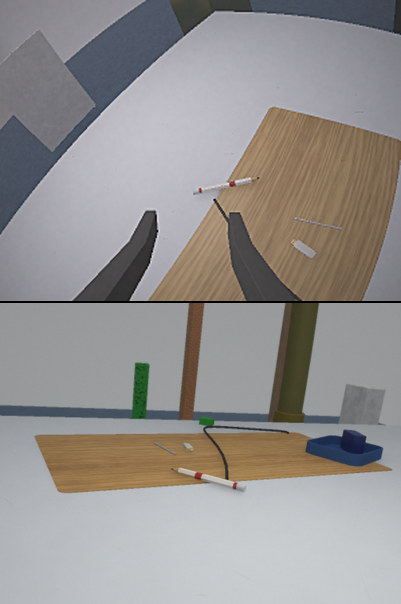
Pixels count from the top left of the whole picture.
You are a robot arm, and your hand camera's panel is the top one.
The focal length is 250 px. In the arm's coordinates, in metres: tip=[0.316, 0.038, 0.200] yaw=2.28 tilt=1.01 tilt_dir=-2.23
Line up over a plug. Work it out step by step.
Plug: at (303, 249)
Going straight down, the gripper lands at: (258, 284)
Gap right in the image ≈ 0.073 m
Gap up in the image ≈ 0.044 m
Image right, in the arm's axes = (cos(yaw), sin(yaw)) = (cos(2.28), sin(2.28)) = (-0.651, 0.759)
Image up, in the arm's axes = (-sin(yaw), cos(yaw)) = (-0.759, -0.651)
Move = gap right × image right + gap up × image up = 0.073 × (-0.651, 0.759) + 0.044 × (-0.759, -0.651) = (-0.081, 0.027) m
Target = tip + move = (0.316, 0.038) + (-0.081, 0.027) = (0.235, 0.065) m
Length of the move = √((-0.081)² + 0.027²) = 0.085 m
Lined up already (within 0.02 m)? 0.085 ≥ 0.02, so no
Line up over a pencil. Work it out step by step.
Pencil: at (224, 186)
Going straight down, the gripper lands at: (258, 284)
Gap right in the image ≈ -0.044 m
Gap up in the image ≈ 0.176 m
Image right, in the arm's axes = (cos(yaw), sin(yaw)) = (cos(2.28), sin(2.28)) = (-0.651, 0.759)
Image up, in the arm's axes = (-sin(yaw), cos(yaw)) = (-0.759, -0.651)
Move = gap right × image right + gap up × image up = -0.044 × (-0.651, 0.759) + 0.176 × (-0.759, -0.651) = (-0.105, -0.148) m
Target = tip + move = (0.316, 0.038) + (-0.105, -0.148) = (0.211, -0.110) m
Length of the move = √((-0.105)² + (-0.148)²) = 0.181 m
Lined up already (within 0.02 m)? 0.181 ≥ 0.02, so no
